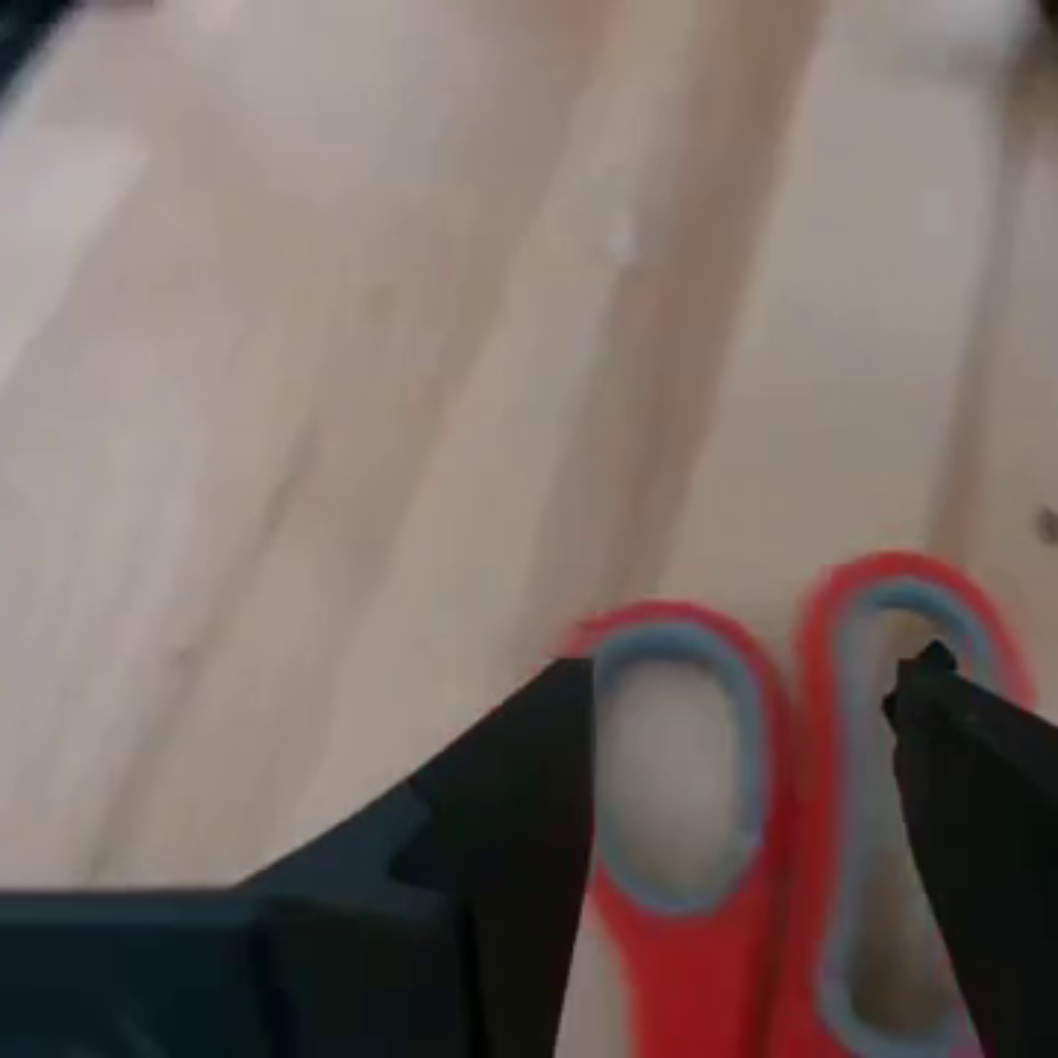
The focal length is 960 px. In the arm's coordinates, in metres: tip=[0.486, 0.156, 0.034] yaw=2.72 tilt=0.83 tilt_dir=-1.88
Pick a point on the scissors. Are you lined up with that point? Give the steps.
Scissors: at (739, 950)
Where the gripper would land, going straight down: (747, 765)
Error right in the picture ≈ -0.002 m
Error up in the picture ≈ -0.025 m
Picture right, in the arm's axes = (cos(yaw), sin(yaw)) = (cos(2.72), sin(2.72)) = (-0.912, 0.409)
Picture up, in the arm's axes = (-sin(yaw), cos(yaw)) = (-0.409, -0.912)
Move = error right × picture right + error up × picture up = -0.002 × (-0.912, 0.409) + (-0.025) × (-0.409, -0.912) = (0.012, 0.022) m
Target = tip + move = (0.486, 0.156) + (0.012, 0.022) = (0.498, 0.178) m
Distance to move = √(0.012² + 0.022²) = 0.025 m
Lined up (within 0.02 m)? 0.025 ≥ 0.02, so no
